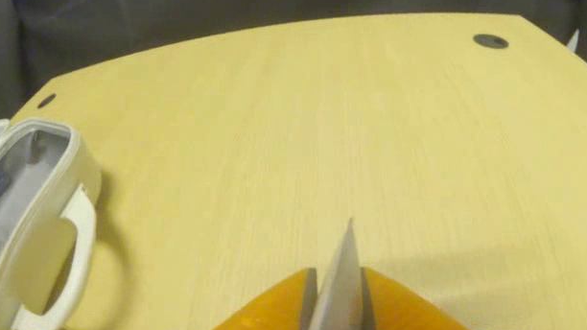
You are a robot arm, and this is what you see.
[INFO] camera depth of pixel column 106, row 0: 0.561 metres
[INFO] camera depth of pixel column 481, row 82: 0.267 metres
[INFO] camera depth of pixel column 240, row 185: 0.240 metres
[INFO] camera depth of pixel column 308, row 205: 0.213 metres
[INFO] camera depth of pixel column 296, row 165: 0.243 metres
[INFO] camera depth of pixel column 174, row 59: 0.463 metres
